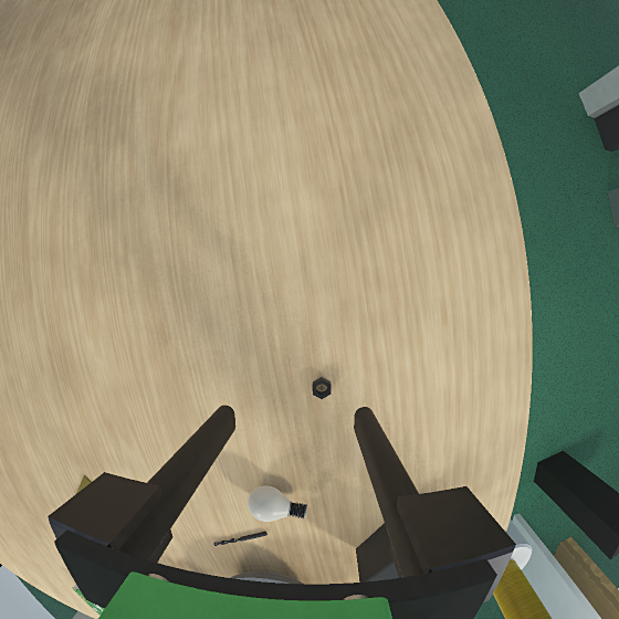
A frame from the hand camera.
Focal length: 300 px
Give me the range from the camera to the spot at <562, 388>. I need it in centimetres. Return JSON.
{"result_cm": 106.1}
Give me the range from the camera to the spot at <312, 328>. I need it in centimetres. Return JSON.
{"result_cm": 21.0}
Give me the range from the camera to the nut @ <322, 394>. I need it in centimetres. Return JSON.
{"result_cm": 20.9}
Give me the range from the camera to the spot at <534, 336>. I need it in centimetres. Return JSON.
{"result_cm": 104.6}
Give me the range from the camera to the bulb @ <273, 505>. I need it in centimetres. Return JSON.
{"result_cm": 19.6}
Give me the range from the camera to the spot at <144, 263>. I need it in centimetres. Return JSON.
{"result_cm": 21.0}
